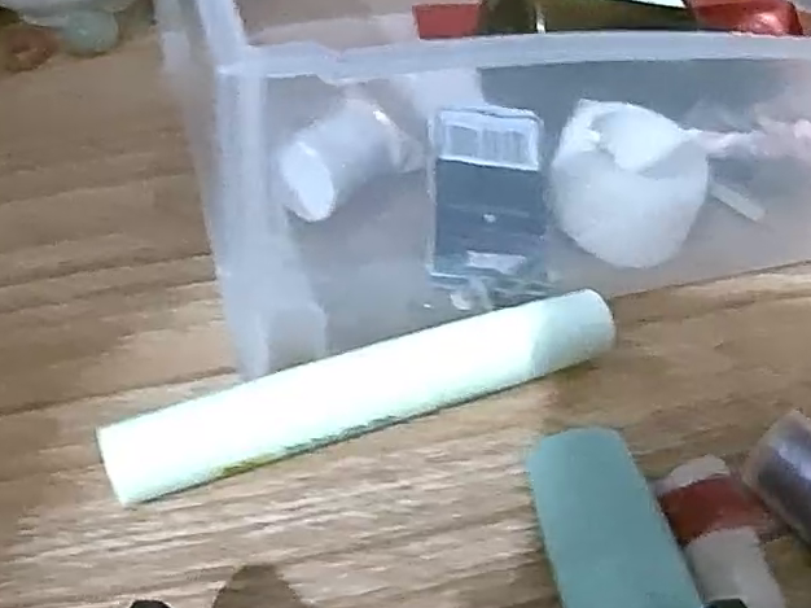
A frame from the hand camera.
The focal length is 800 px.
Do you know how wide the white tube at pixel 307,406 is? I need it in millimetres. 15 mm
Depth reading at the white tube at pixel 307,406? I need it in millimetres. 147 mm
